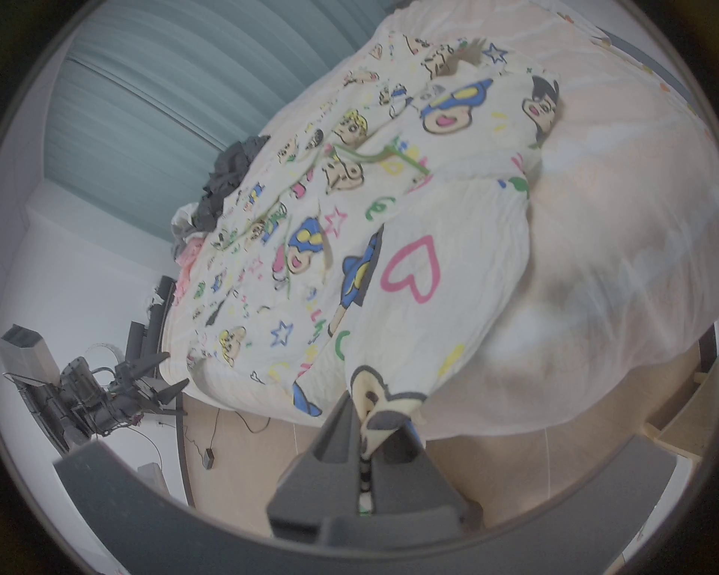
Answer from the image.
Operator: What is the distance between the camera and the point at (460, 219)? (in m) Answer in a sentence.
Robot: The point at (460, 219) has a depth from the camera of 0.060 m.
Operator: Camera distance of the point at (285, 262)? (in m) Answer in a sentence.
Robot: The depth of the point at (285, 262) is 0.158 m.
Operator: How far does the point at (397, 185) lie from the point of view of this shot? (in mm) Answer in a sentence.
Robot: The point at (397, 185) sits 112 mm from the camera.
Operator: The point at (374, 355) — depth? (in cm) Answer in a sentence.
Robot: The camera sees the point at (374, 355) at a depth of 6.8 cm.
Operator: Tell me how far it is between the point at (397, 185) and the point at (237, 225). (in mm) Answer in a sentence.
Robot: The straight-line distance between the point at (397, 185) and the point at (237, 225) is 341 mm.
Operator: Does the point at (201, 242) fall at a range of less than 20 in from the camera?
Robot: No.
